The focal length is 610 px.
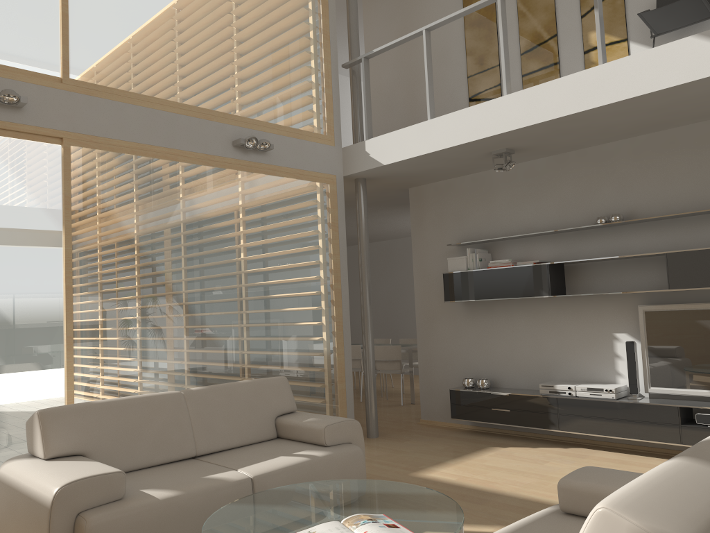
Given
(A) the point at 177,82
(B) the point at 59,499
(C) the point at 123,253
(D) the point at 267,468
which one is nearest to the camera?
(B) the point at 59,499

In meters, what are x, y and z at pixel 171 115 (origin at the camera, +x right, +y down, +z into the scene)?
(-1.50, -1.24, 5.04)

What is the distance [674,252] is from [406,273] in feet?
24.6

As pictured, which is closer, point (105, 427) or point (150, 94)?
point (105, 427)

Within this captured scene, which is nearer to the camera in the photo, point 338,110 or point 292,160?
point 292,160

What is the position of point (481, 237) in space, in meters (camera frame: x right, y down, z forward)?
(1.33, -0.30, 6.45)

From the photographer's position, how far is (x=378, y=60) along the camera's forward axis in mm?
7554

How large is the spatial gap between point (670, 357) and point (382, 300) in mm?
7866

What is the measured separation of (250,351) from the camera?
5392 millimetres

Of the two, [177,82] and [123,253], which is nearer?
[123,253]

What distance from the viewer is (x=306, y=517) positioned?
2.85 metres

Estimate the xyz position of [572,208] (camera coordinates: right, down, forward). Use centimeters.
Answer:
(203, -54, 574)

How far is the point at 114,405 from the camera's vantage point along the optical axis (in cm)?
371

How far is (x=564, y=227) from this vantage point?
580 centimetres

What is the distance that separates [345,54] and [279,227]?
514 cm

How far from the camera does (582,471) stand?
2.66 m

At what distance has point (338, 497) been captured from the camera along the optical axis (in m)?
3.14

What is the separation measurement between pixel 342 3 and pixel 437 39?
1.96 m

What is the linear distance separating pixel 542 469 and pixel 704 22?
3.81 m

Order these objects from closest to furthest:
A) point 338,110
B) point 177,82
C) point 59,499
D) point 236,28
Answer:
point 59,499 → point 177,82 → point 236,28 → point 338,110

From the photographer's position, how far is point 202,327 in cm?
508

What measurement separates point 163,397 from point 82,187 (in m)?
1.70

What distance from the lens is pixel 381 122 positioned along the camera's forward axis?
750cm
